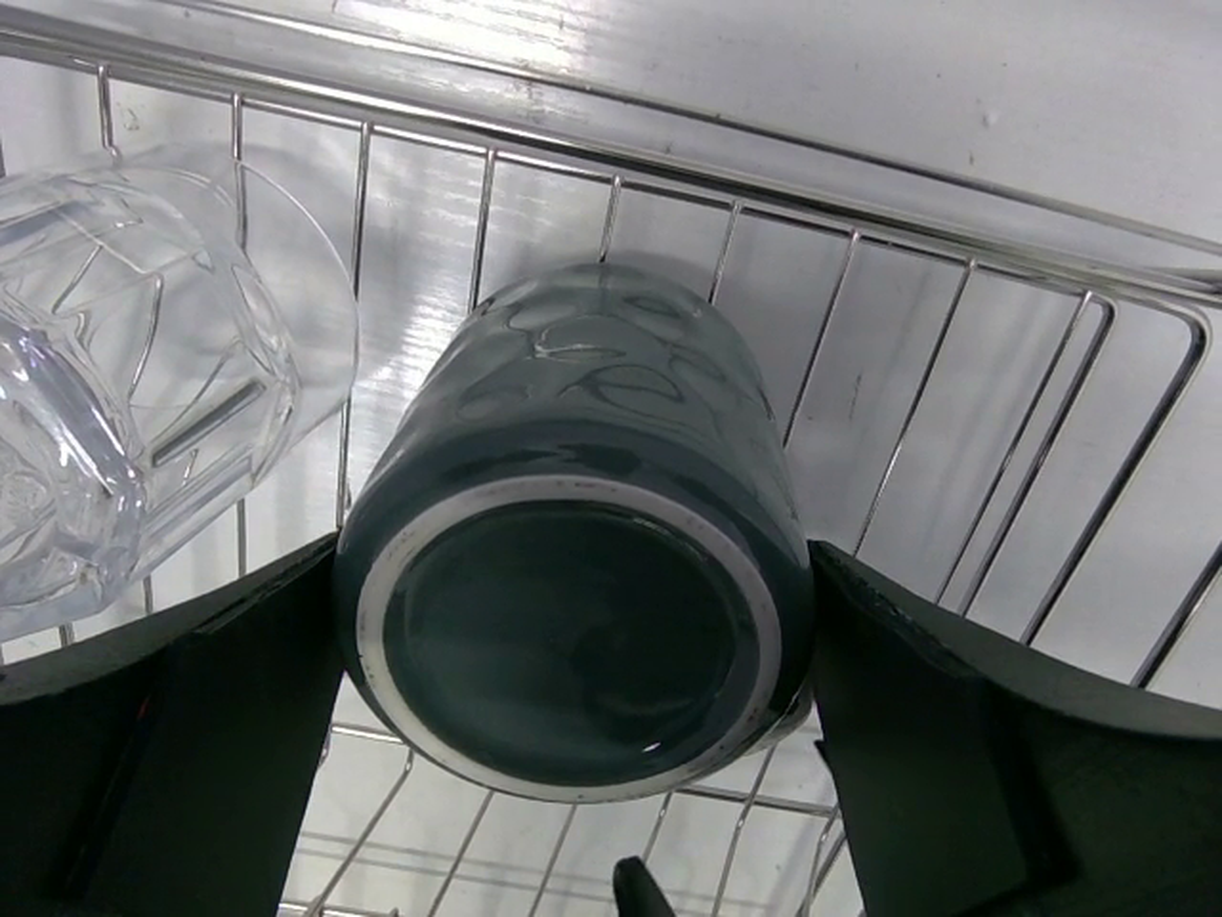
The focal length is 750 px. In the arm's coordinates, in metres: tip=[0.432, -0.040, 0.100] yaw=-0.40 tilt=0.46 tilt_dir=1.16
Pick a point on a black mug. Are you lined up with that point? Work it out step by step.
Black mug: pixel (573, 575)
Spot straight below the gripper: (578, 552)
Error right in the picture ≈ 0.001 m
Error up in the picture ≈ 0.018 m (as if seen from straight overhead; perspective puts the point's pixel below the landing spot)
Picture right, in the arm's axes = (cos(yaw), sin(yaw)) = (cos(-0.40), sin(-0.40)) = (0.921, -0.389)
Picture up, in the arm's axes = (-sin(yaw), cos(yaw)) = (0.389, 0.921)
Move = error right × picture right + error up × picture up = 0.001 × (0.921, -0.389) + 0.018 × (0.389, 0.921) = (0.008, 0.016) m
New position = tip + move = (0.432, -0.040) + (0.008, 0.016) = (0.440, -0.024) m
Length of the move = √(0.008² + 0.016²) = 0.018 m
Lined up (within 0.02 m)? 0.018 < 0.02, so yes
